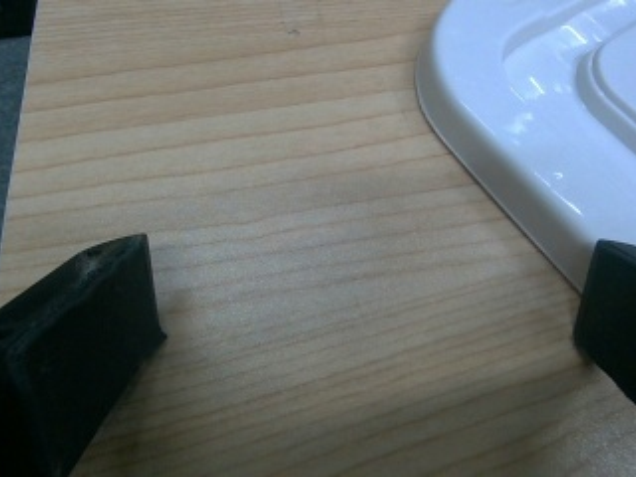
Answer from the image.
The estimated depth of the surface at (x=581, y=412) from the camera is 91 millimetres.
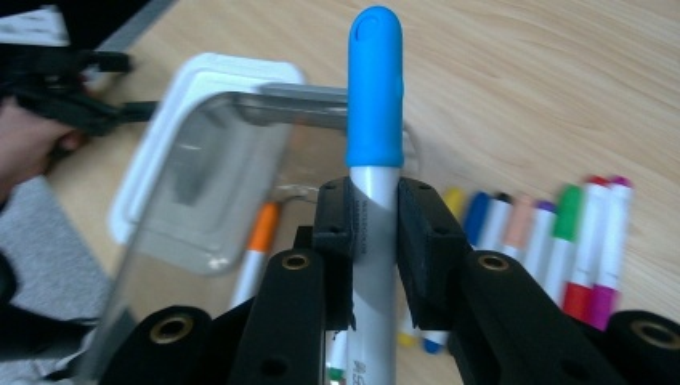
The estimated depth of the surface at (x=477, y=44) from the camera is 352 millimetres.
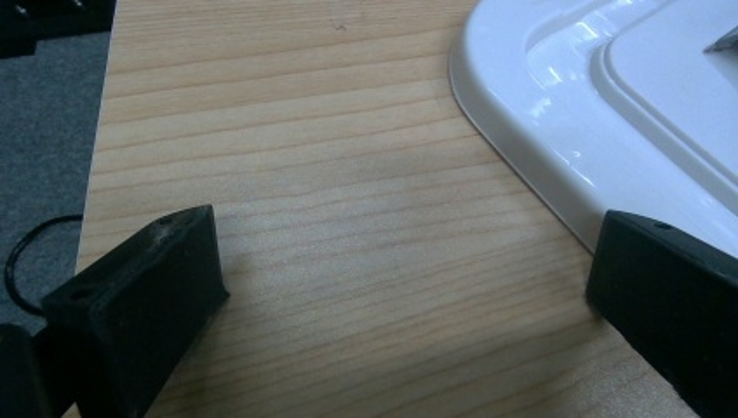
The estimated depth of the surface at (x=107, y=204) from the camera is 109 millimetres.
